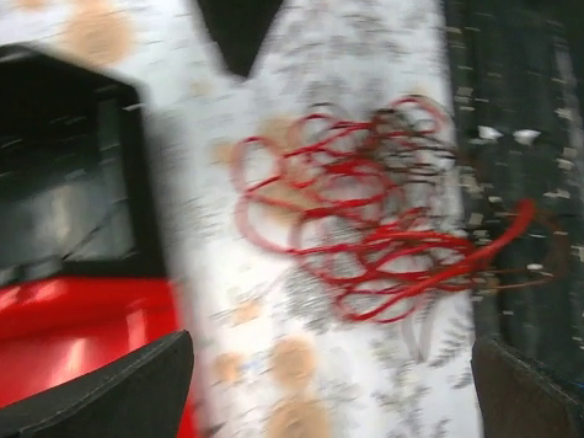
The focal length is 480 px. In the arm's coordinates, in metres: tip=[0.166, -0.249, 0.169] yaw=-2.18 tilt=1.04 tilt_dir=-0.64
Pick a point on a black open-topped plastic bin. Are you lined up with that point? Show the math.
Black open-topped plastic bin: at (53, 195)
Spot straight below the gripper: (322, 357)
Gap right in the picture: about -0.170 m
Gap up in the picture: about 0.099 m
Picture right, in the arm's axes = (cos(yaw), sin(yaw)) = (cos(-2.18), sin(-2.18)) = (-0.572, -0.820)
Picture up, in the arm's axes = (-sin(yaw), cos(yaw)) = (0.820, -0.572)
Move = gap right * picture right + gap up * picture up = -0.170 * (-0.572, -0.820) + 0.099 * (0.820, -0.572) = (0.178, 0.083) m
New position = tip + move = (0.166, -0.249) + (0.178, 0.083) = (0.344, -0.166) m
Distance to move = sqrt(0.178^2 + 0.083^2) = 0.196 m
Lined up (within 0.02 m)? 0.196 >= 0.02, so no
